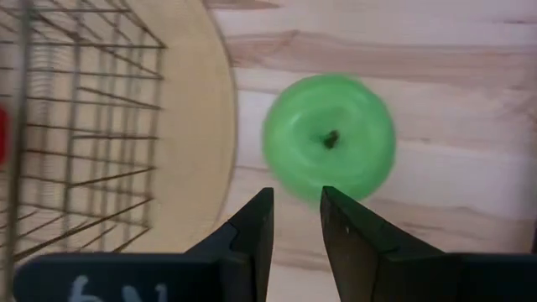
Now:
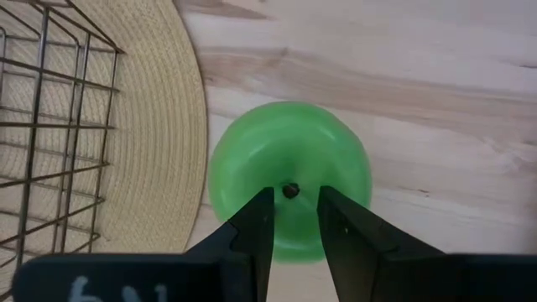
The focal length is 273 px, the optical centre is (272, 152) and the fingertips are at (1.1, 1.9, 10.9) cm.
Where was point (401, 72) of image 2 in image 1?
[399, 39]
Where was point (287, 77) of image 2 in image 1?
[300, 53]
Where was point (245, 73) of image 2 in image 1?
[265, 54]
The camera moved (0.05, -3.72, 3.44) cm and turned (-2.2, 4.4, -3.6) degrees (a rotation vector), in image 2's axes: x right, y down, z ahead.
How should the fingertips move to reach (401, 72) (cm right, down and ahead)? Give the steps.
Same point in image 1: (399, 39)
Lens distortion: small
Without the rotation = (399, 39) rotated by (2.2, -4.4, 3.6) degrees = (383, 38)
Disparity in y = 38 - 72 = -34 px
Pixels from centre = 38 - 152 = -114 px
Depth = (focal length × move down - pixels from centre × move ahead) / disparity = (273 × (-3.72) - (-114) × 3.44) / (-34) = (-1015.56 - (-392.16)) / (-34) = -623.4 / (-34) = 18.3 cm
Right of the camera = (x - centre x) × depth / focal length = (401 - 272) × 18.3 / 273 = 8.6 cm
Down from the camera = (y - centre y) × depth / focal length = (72 - 152) × 18.3 / 273 = -5.4 cm
From the fingertips = (right, down, depth) - fingertips = (8.6, -5.4, 18.3) - (1.1, 1.9, 10.9) = (7.5, -7.3, 7.4) cm
If I closed now, would that point be between the fingertips? no
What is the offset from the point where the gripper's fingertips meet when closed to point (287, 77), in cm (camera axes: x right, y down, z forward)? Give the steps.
Same point in image 1: (300, 53)
Lens distortion: small
Without the rotation = (300, 53) rotated by (2.2, -4.4, 3.6) degrees = (286, 43)
Disparity in y = 43 - 77 = -34 px
Pixels from centre = 43 - 152 = -109 px
Depth = (focal length × move down - pixels from centre × move ahead) / disparity = (273 × (-3.72) - (-109) × 3.44) / (-34) = (-1015.56 - (-374.96)) / (-34) = -640.6 / (-34) = 18.8 cm
Right of the camera = (x - centre x) × depth / focal length = (287 - 272) × 18.8 / 273 = 1.0 cm
Down from the camera = (y - centre y) × depth / focal length = (77 - 152) × 18.8 / 273 = -5.2 cm
From the fingertips = (right, down, depth) - fingertips = (1.0, -5.2, 18.8) - (1.1, 1.9, 10.9) = (-0.1, -7.1, 7.9) cm
If I closed now, would that point be between the fingertips? no
